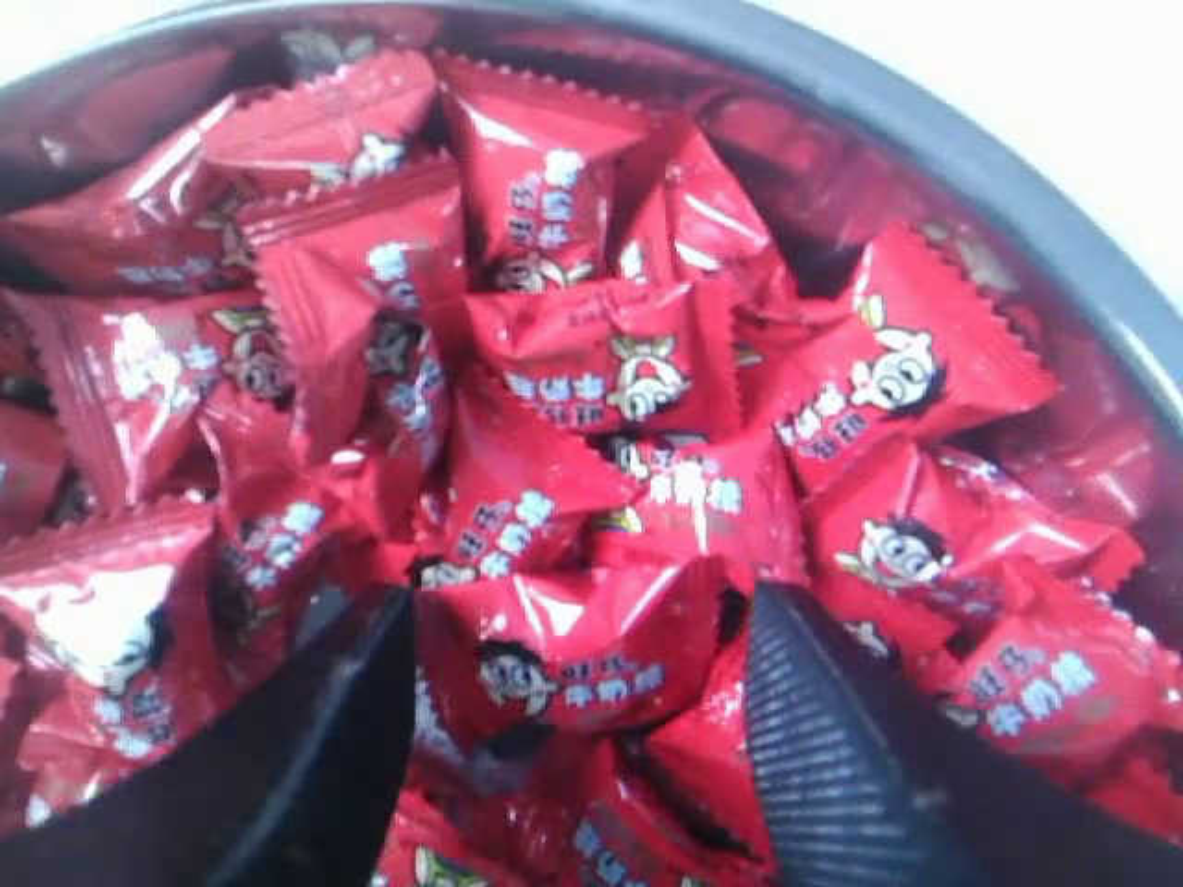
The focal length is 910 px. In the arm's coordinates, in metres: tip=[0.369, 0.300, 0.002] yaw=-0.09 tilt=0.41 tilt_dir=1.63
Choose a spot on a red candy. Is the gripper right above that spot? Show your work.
Red candy: pixel (540, 139)
Where the gripper would land: (585, 641)
Error right in the image ≈ -0.007 m
Error up in the image ≈ 0.067 m
Image right, in the arm's axes = (cos(yaw), sin(yaw)) = (cos(-0.09), sin(-0.09)) = (0.996, -0.090)
Image up, in the arm's axes = (-sin(yaw), cos(yaw)) = (0.090, 0.996)
Move = error right × image right + error up × image up = -0.007 × (0.996, -0.090) + 0.067 × (0.090, 0.996) = (-0.001, 0.067) m
New position = tip + move = (0.369, 0.300) + (-0.001, 0.067) = (0.368, 0.367) m
Distance to move = √((-0.001)² + 0.067²) = 0.067 m
Lined up (within 0.02 m)? 0.067 ≥ 0.02, so no
